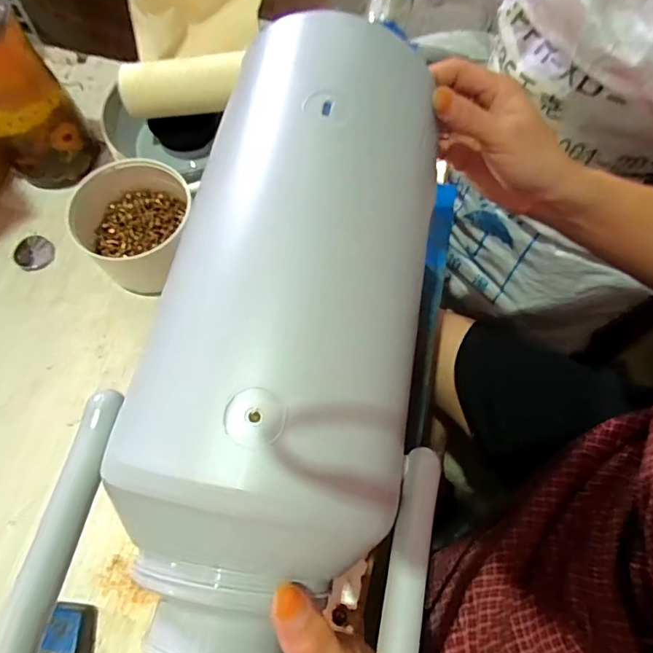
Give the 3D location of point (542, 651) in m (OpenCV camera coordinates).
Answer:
(0.198, 0.297, 0.449)

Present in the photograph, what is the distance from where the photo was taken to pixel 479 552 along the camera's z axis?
0.579 meters

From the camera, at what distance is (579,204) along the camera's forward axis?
0.360 meters

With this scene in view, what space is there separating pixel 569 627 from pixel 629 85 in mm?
478

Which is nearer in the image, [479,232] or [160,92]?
[160,92]

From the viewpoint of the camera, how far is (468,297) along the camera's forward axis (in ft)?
2.472

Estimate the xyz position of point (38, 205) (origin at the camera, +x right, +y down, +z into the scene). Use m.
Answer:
(-0.309, -0.130, 0.553)

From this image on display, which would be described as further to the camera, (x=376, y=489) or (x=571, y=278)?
(x=571, y=278)

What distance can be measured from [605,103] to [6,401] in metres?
0.614

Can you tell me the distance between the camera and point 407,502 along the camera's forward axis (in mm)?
271

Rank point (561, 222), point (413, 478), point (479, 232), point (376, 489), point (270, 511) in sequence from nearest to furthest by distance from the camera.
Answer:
point (270, 511)
point (376, 489)
point (413, 478)
point (561, 222)
point (479, 232)

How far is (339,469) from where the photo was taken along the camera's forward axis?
0.718 ft

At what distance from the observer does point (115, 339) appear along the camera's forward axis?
497mm

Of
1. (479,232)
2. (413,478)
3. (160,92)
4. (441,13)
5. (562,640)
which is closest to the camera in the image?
(413,478)

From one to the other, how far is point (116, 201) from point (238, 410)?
1.235ft

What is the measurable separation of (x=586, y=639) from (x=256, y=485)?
1.338ft

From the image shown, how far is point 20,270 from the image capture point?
526 millimetres

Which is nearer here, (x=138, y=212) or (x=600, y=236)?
(x=600, y=236)

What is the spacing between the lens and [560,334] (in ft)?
2.560

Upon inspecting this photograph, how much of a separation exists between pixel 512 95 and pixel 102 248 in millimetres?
393

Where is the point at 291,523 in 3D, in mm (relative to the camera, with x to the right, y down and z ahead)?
(-14, 82, 208)

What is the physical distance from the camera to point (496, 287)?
691 mm

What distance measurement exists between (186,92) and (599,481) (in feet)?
1.801
